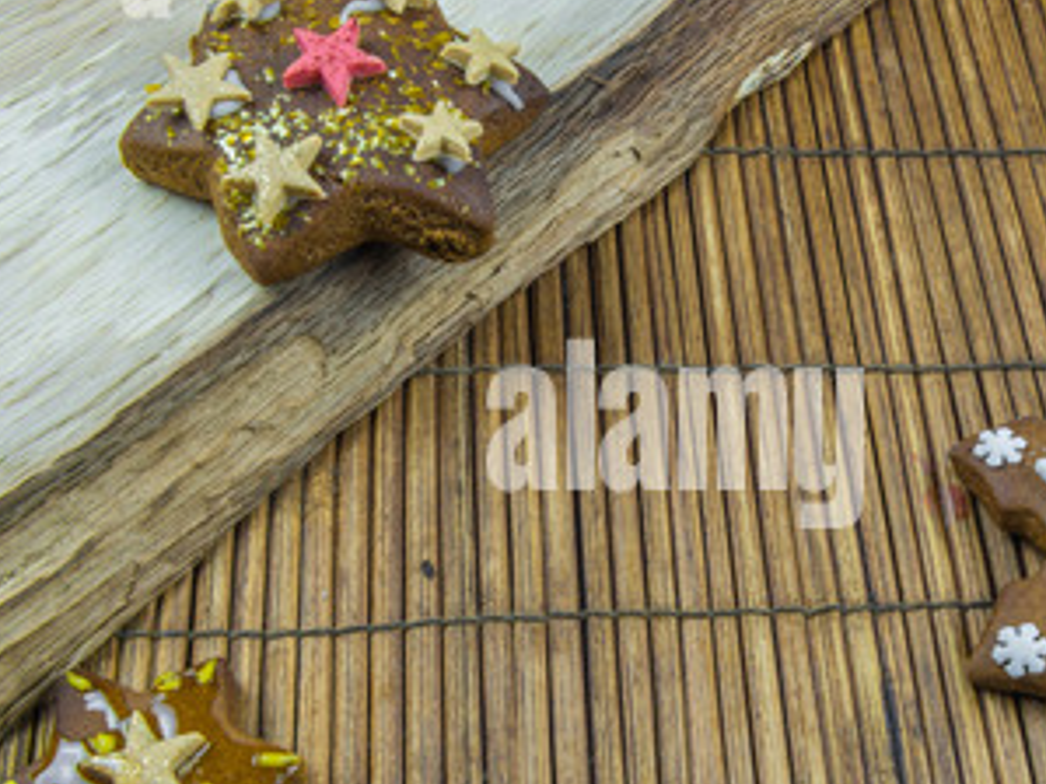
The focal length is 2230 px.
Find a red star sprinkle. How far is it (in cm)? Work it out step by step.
Location: (330, 61)
Opposite edges: (285, 71), (383, 61)
Span in pixels = sqrt((383 - 285)**2 + (71 - 61)**2) = 99 px
Real span ~ 2.0 cm
Distance from the camera = focal length * real span / span in pixels = 2230 * 2.0 / 99 = 45.1 cm
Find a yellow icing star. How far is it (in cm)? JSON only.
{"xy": [145, 768], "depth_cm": 42.9}
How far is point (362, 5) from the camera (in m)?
0.464
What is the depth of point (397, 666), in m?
0.458
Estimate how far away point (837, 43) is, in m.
0.556
